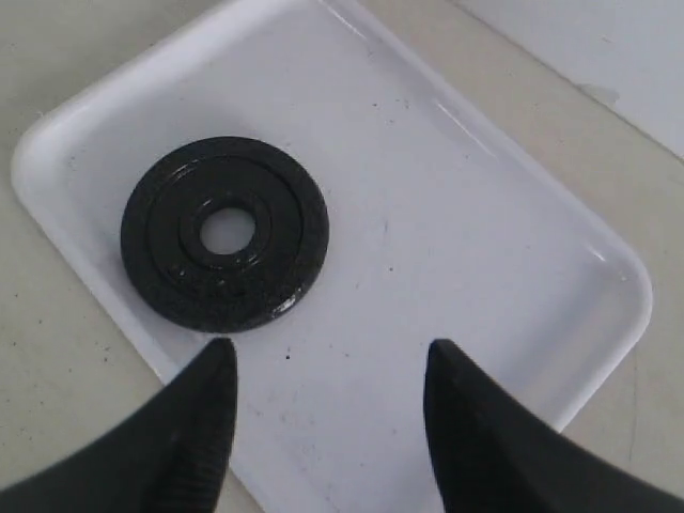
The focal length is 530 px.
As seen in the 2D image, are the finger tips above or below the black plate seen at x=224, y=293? below
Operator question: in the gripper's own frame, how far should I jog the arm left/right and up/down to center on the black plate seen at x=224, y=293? left: 49 millimeters; down: 33 millimeters
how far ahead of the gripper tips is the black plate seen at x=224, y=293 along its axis 106 millimeters
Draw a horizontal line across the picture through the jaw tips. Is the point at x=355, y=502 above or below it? below
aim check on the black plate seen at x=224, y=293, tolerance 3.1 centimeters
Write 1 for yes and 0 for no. 0
